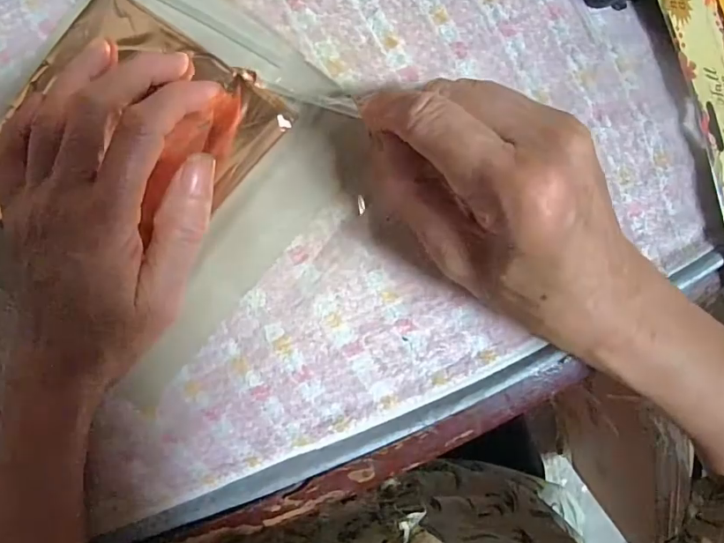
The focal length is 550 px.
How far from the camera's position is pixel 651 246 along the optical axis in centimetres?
28.2

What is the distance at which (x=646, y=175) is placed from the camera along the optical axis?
0.275m

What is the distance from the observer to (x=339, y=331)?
276 millimetres

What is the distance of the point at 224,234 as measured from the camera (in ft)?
0.844

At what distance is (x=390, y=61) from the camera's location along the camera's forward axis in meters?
0.254

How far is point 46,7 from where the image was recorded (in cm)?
22.6

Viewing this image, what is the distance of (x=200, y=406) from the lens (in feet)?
0.898

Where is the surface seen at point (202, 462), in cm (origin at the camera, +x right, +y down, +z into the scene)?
(-8.6, 10.5, 27.8)

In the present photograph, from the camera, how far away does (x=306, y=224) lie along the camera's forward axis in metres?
0.262

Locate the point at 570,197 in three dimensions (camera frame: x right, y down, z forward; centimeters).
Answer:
(6.8, -2.5, 16.6)

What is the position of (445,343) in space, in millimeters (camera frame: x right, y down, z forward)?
(44, 36, 281)

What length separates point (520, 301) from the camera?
197 millimetres
